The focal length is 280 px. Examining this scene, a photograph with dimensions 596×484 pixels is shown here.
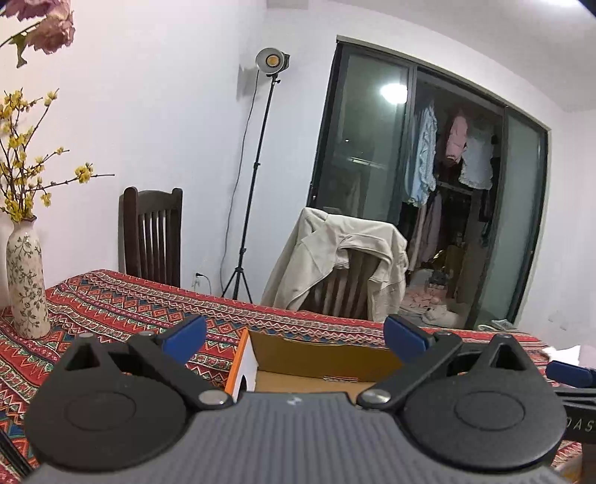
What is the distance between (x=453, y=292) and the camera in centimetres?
354.8

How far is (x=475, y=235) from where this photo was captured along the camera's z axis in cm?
332.5

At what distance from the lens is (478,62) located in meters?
1.669

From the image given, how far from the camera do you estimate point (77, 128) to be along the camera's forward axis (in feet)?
1.478

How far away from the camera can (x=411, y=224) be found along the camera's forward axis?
123.28 inches

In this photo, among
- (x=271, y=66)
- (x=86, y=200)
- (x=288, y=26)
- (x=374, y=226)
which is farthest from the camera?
(x=288, y=26)

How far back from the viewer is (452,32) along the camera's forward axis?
1614 mm

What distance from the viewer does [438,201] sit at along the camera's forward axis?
3104 mm

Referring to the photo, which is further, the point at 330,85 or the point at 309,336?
the point at 330,85

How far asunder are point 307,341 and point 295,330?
171mm

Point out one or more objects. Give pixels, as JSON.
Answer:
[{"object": "flowered vase", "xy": [26, 279]}]

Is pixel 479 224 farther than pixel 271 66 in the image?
Yes

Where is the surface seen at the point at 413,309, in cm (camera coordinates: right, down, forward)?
(133.9, 69.9, 293.3)

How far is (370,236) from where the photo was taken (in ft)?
3.872

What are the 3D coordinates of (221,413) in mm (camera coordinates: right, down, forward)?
(-17, 37, 53)

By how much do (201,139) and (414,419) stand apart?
4.542ft

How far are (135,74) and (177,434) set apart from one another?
2.942 feet

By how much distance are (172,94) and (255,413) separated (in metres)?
1.097
